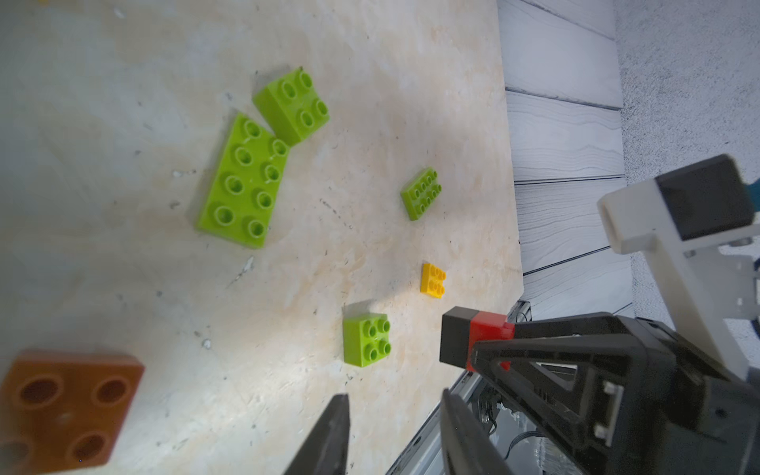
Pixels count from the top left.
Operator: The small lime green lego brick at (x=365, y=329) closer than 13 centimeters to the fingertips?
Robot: yes
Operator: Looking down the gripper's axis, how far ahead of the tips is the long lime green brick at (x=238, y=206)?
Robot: 0.072 meters
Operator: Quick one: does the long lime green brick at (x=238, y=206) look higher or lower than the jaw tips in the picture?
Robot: higher
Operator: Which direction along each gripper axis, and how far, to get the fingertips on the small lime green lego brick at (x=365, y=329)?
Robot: 0.017 meters to the left, 0.046 meters down and 0.086 meters forward
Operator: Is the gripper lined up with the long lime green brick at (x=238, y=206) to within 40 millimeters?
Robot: no
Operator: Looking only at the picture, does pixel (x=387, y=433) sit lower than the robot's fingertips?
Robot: yes
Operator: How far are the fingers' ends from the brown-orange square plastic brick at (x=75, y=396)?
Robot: 0.104 meters
